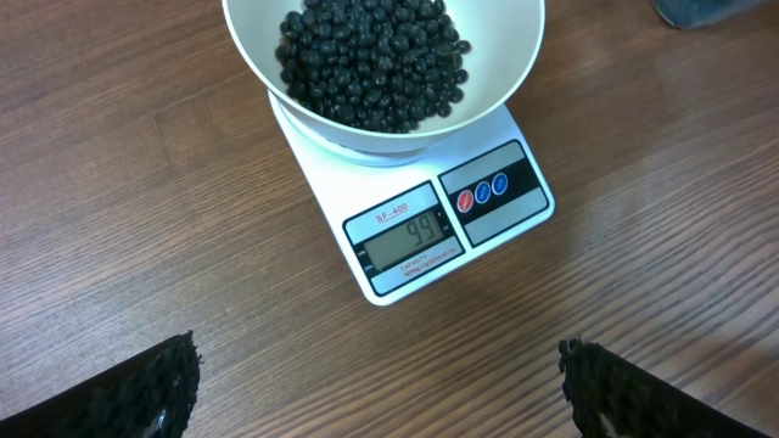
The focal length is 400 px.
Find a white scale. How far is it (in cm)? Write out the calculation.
Pixel: (422, 208)
Edge pixels: (321, 203), (507, 110)
Size in pixels = sqrt((507 - 321)^2 + (203 - 110)^2) = 208 px
Actual size: about 14.9 cm
Distance from the camera = focal length * actual size / size in pixels = 400 * 14.9 / 208 = 28.7 cm
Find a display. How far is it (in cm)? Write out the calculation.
Pixel: (412, 236)
Edge pixels: (370, 258), (438, 223)
Size in pixels = sqrt((438 - 370)^2 + (258 - 223)^2) = 76 px
Actual size: about 5.2 cm
Distance from the camera = focal length * actual size / size in pixels = 400 * 5.2 / 76 = 27.4 cm
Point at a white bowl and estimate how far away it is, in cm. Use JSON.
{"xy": [499, 23], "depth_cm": 24.2}
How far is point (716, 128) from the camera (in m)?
0.332
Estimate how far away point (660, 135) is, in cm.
32.4
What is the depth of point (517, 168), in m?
0.280
